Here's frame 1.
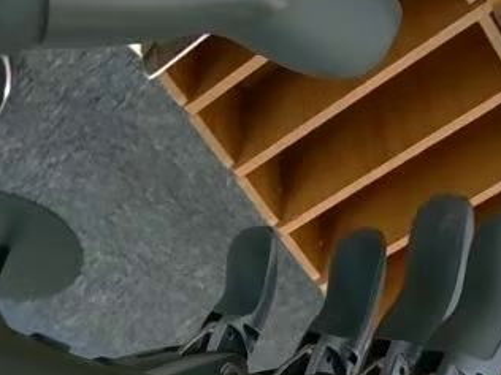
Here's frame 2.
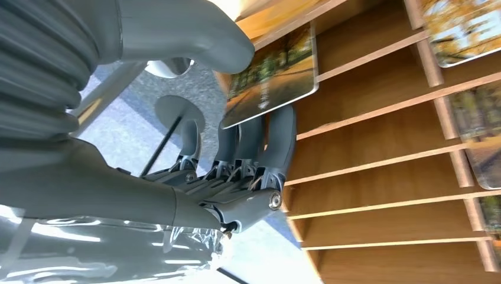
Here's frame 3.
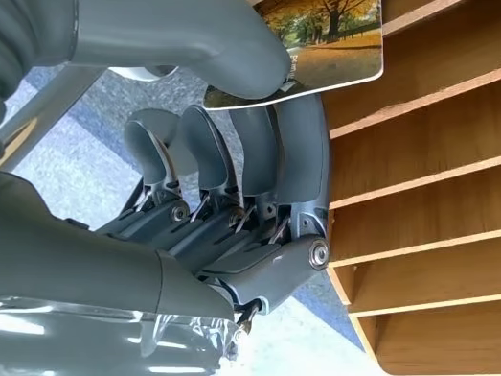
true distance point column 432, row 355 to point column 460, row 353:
13 millimetres
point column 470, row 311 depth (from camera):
185 millimetres
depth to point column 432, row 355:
186 millimetres
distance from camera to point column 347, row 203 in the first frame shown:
276 millimetres
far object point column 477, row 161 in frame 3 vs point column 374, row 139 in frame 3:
point column 374, row 139 in frame 3
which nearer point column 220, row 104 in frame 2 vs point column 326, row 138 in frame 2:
point column 326, row 138 in frame 2
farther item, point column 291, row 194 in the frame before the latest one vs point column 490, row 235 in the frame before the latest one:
point column 291, row 194 in the frame before the latest one
